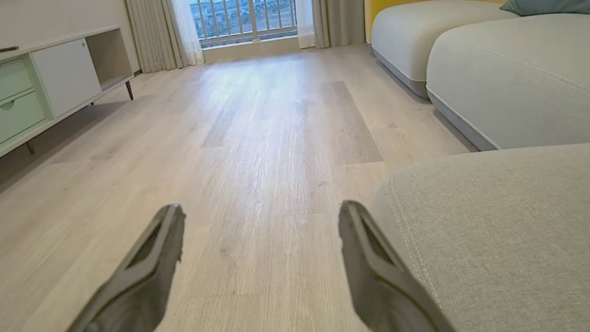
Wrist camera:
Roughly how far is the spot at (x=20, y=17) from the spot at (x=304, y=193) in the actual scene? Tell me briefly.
Straight line: 2.07 meters.
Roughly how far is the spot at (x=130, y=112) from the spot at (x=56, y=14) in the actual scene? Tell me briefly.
Straight line: 0.87 meters.
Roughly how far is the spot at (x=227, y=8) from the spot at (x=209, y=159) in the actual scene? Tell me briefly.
Straight line: 2.76 meters.
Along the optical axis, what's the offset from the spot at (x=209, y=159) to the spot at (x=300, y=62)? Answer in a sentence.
I'd say 1.59 meters.
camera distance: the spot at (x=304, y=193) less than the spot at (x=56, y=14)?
yes
